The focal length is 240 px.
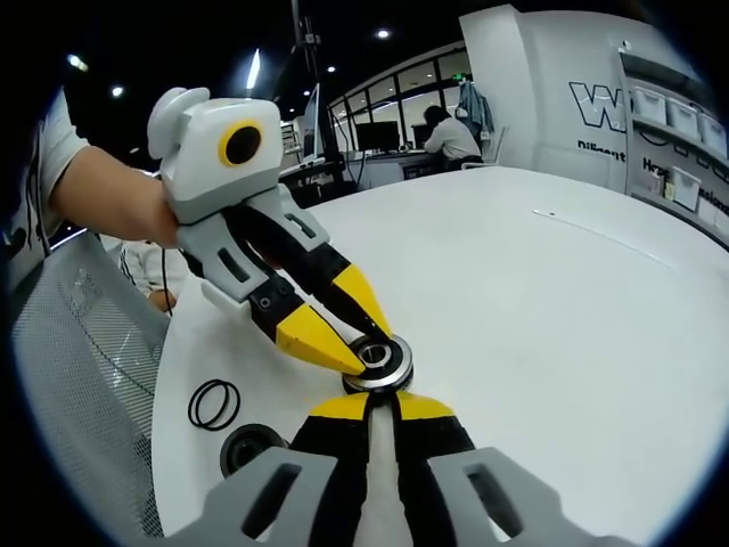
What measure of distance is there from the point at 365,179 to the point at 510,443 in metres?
2.445

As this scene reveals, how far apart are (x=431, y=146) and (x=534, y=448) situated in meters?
2.125

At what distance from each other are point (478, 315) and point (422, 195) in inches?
16.36

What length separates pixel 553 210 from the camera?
35.3 cm

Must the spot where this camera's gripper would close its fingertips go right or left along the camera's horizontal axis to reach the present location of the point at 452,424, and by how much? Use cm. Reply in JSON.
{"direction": "right", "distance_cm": 2.4}

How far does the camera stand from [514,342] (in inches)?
5.52

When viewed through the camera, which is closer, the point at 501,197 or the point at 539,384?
the point at 539,384

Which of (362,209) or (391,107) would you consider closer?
(362,209)

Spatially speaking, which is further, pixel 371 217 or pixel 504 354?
pixel 371 217

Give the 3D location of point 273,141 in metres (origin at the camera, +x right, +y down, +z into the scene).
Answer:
(-0.051, -0.070, 0.099)

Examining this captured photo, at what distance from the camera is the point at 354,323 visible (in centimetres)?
14.1

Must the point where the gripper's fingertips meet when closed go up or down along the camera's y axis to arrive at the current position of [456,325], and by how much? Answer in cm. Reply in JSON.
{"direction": "up", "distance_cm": 2.9}

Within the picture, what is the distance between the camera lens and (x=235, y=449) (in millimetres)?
81

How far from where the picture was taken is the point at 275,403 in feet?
0.425

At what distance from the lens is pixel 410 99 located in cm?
315.8

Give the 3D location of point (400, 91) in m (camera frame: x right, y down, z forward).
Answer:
(0.426, -3.203, 3.175)

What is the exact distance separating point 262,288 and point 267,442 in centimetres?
7.9

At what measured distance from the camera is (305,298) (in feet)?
0.758

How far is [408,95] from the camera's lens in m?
3.123

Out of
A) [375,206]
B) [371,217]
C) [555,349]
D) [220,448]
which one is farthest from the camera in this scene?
[375,206]

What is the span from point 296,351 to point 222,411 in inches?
3.41

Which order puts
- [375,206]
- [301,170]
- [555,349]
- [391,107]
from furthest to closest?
[391,107] → [301,170] → [375,206] → [555,349]

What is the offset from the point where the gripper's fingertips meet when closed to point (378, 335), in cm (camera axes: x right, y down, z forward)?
(-0.2, -2.9, 1.3)

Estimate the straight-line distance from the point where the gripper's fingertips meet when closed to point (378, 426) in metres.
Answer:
0.022

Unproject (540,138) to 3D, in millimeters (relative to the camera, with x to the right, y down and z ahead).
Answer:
(1526, -1309, 1551)

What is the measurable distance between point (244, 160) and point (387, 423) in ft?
0.494

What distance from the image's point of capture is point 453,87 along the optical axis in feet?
8.156
